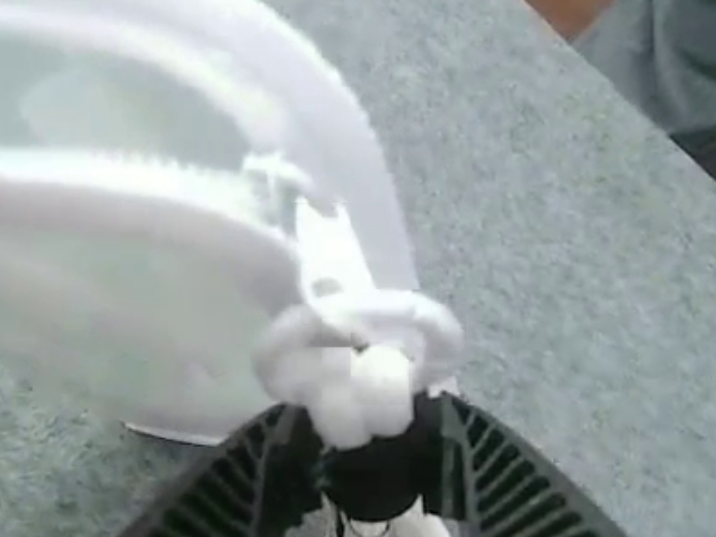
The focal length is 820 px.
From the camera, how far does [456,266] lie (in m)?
0.38

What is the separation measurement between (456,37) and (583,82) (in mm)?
82

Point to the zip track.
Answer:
(78,172)

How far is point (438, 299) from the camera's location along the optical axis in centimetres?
37.1

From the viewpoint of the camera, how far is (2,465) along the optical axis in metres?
0.28

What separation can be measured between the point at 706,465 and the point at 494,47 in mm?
252

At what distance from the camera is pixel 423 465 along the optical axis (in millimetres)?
128

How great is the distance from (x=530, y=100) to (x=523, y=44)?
0.04m

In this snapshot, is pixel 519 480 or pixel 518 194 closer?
pixel 519 480

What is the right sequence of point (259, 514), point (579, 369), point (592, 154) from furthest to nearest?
point (592, 154) > point (579, 369) > point (259, 514)

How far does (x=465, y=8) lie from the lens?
47.2 cm

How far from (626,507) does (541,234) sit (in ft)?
0.46

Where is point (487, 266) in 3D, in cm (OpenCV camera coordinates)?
(6.2, -0.1, 39.0)

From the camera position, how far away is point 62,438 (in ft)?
0.94

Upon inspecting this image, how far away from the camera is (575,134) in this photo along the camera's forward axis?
1.500 feet

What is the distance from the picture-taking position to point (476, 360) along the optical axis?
362mm

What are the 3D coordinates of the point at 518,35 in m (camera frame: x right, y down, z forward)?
(0.093, -0.135, 0.477)
